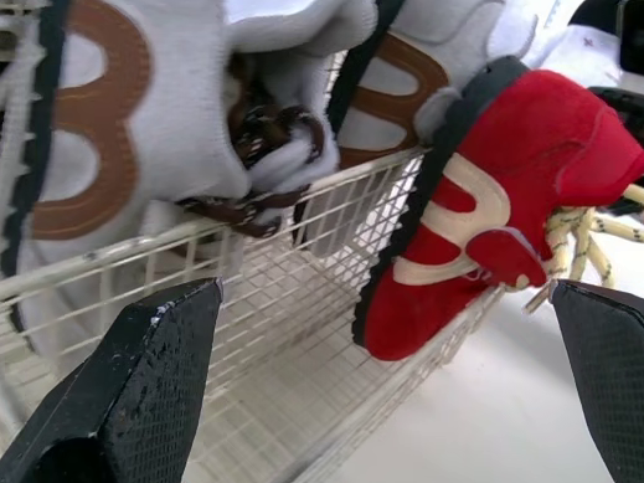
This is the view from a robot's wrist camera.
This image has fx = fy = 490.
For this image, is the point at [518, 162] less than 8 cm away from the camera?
No
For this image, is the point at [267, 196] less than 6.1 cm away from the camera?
No
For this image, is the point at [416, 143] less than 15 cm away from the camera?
No
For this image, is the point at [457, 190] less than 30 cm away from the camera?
Yes
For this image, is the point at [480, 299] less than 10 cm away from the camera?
No
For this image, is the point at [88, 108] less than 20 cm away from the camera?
Yes
